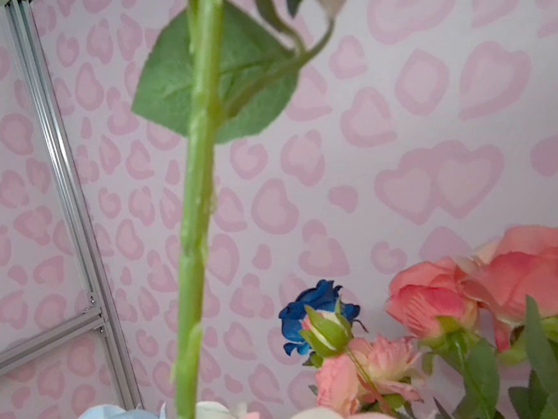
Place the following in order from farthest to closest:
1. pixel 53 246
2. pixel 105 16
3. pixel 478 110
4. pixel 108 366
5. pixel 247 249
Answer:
pixel 108 366
pixel 53 246
pixel 105 16
pixel 247 249
pixel 478 110

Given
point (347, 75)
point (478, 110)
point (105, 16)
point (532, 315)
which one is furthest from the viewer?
point (105, 16)

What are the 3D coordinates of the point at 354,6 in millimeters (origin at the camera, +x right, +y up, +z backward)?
(73, 202, -542)

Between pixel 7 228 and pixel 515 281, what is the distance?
714mm

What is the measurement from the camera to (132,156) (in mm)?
717

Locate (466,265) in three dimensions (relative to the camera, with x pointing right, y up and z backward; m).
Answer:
(0.123, -0.039, -0.331)

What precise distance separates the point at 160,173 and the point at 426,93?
38.5 centimetres

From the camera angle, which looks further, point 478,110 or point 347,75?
point 347,75

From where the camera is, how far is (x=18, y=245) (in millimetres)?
683

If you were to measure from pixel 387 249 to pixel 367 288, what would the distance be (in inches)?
2.14

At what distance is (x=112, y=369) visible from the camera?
79.9 centimetres

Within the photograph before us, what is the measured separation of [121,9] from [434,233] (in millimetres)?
541

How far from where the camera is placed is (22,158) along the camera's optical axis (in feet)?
2.361

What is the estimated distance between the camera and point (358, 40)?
54.5 centimetres

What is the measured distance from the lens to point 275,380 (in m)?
0.663

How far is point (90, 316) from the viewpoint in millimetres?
751

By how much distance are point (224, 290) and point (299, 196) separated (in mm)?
192

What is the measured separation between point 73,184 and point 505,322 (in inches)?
27.89

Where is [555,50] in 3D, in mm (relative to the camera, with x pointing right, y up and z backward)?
(233, 125, -475)

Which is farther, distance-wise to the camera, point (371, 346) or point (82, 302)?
point (82, 302)

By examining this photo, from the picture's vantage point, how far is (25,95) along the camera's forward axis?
2.455 ft

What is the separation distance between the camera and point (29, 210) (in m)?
0.713
